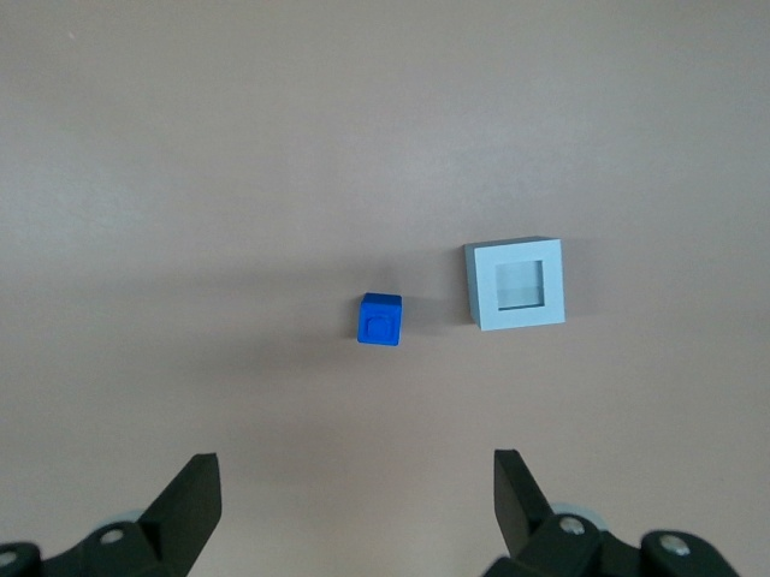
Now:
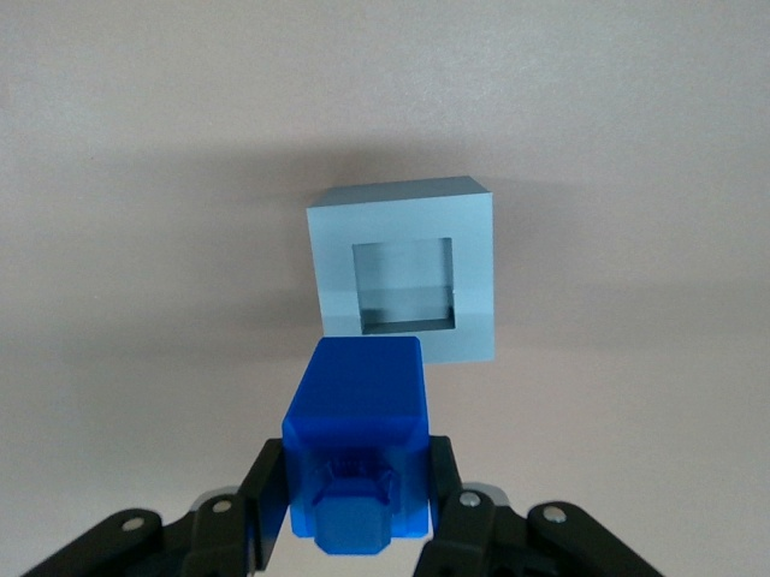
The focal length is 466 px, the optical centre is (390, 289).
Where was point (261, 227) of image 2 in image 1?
[425, 266]
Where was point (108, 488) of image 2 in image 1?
[313, 437]
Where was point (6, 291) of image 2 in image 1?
[274, 307]
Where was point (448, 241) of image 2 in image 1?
[540, 262]
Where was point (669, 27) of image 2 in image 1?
[633, 161]
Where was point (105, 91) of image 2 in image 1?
[349, 197]
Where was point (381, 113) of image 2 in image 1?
[492, 205]
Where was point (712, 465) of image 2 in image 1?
[695, 406]
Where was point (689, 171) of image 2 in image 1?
[654, 229]
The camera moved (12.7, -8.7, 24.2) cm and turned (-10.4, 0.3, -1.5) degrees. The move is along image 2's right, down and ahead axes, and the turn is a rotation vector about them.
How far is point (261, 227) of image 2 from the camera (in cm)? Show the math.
In image 1: (425, 266)
Lens distortion: small
Corrected for the turn = (425, 266) rotated by (10.4, -0.3, 1.5) degrees = (425, 180)
Disparity in x = 425 - 261 = 164 px
Pixels from centre = 425 - 390 = 35 px
Depth = (focal length * move right - pixels from centre * move ahead) / disparity = (466 * 12.7 - 35 * 24.2) / 164 = (5918.2 - 847) / 164 = 5071.2 / 164 = 30.9 cm
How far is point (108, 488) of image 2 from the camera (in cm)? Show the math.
In image 1: (313, 437)
Lens distortion: small
Corrected for the turn = (313, 437) rotated by (10.4, -0.3, 1.5) degrees = (311, 346)
Disparity in x = 311 - 108 = 203 px
Pixels from centre = 311 - 390 = -79 px
Depth = (focal length * move right - pixels from centre * move ahead) / disparity = (466 * 12.7 - (-79) * 24.2) / 203 = (5918.2 - (-1911.8)) / 203 = 7830 / 203 = 38.6 cm
